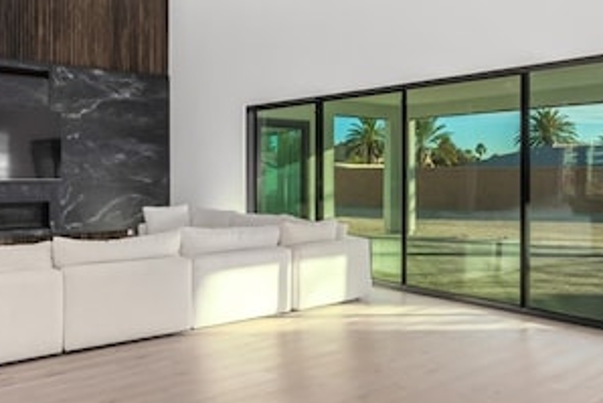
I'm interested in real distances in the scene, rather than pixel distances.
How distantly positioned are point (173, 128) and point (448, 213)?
17.4ft

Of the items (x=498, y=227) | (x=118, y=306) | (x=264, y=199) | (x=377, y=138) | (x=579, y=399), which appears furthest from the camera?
(x=264, y=199)

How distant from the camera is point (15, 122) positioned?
8.31 metres

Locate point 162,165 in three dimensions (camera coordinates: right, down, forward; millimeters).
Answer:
(-2325, -618, 9963)

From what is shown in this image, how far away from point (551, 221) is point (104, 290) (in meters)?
3.78

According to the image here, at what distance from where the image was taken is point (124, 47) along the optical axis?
948 cm

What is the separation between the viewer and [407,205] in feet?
21.8

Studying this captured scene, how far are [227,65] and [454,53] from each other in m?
3.90

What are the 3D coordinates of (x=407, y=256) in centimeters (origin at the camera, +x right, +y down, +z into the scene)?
(112, 57, 665)

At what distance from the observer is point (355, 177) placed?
7.33 metres

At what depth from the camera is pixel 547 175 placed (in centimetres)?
546

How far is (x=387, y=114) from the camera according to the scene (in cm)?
675

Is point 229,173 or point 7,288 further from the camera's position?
point 229,173

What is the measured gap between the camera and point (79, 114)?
29.6ft

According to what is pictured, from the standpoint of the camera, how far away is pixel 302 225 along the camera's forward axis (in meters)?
5.81

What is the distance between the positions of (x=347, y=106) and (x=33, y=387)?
4830mm

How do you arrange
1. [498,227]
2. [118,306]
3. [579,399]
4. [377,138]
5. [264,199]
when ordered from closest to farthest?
1. [579,399]
2. [118,306]
3. [498,227]
4. [377,138]
5. [264,199]

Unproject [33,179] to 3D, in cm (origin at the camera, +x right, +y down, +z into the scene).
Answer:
(-388, -33, 852)

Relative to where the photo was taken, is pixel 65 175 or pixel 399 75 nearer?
pixel 399 75

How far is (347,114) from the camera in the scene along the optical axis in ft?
23.9

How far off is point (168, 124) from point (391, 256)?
4888mm

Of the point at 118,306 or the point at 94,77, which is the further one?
the point at 94,77

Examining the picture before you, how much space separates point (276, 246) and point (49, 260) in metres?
2.05
